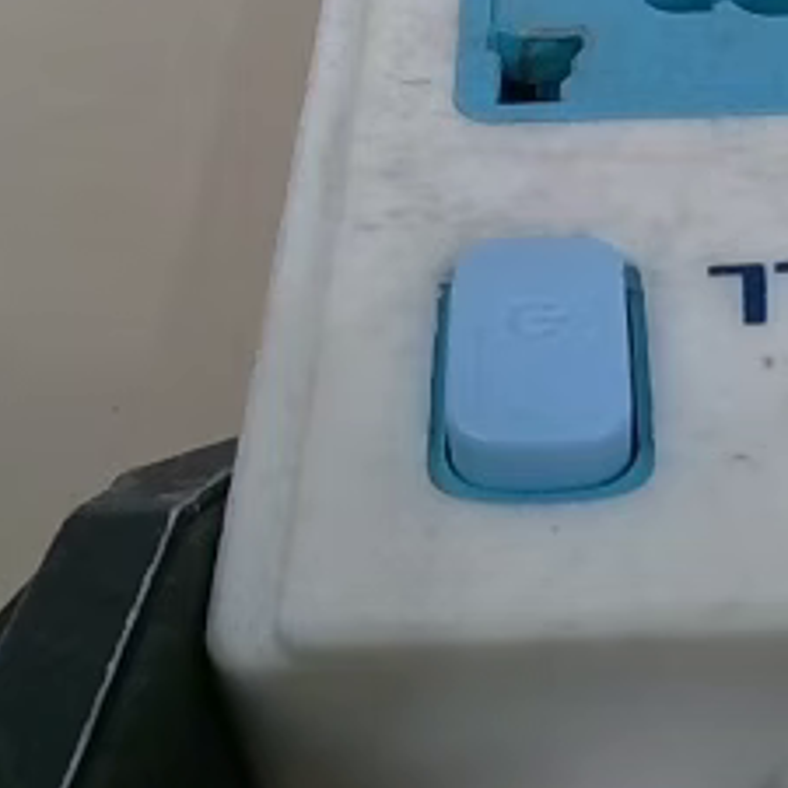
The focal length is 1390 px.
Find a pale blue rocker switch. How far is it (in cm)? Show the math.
Position in the image: (537, 362)
Edges: (443, 365), (635, 365)
Size in pixels = 635 - 443 = 192 px
Physical size: about 1.1 cm
Depth = focal length * physical size / size in pixels = 1390 * 1.1 / 192 = 8.0 cm
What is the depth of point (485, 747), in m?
0.075
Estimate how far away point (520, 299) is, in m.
0.081
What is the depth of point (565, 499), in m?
0.075
